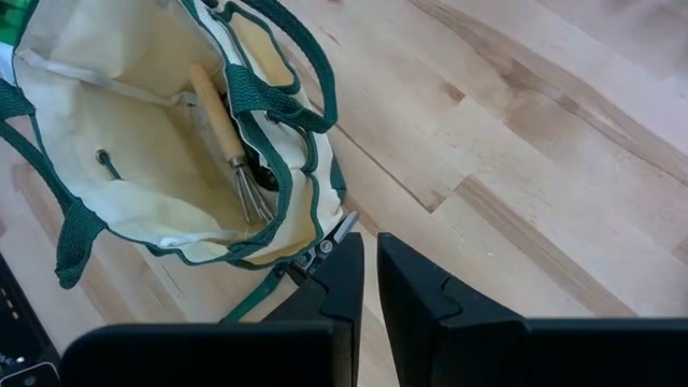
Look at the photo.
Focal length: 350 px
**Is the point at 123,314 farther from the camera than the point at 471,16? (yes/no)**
yes

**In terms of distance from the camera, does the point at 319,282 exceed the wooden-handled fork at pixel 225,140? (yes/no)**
no

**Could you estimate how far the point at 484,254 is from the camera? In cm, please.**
The depth is 26.0 cm.

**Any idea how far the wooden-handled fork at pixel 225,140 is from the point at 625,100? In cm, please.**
Around 30.3 cm.

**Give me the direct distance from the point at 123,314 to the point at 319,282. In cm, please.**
I get 35.9 cm.

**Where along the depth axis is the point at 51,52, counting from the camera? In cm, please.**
Roughly 21.5 cm.

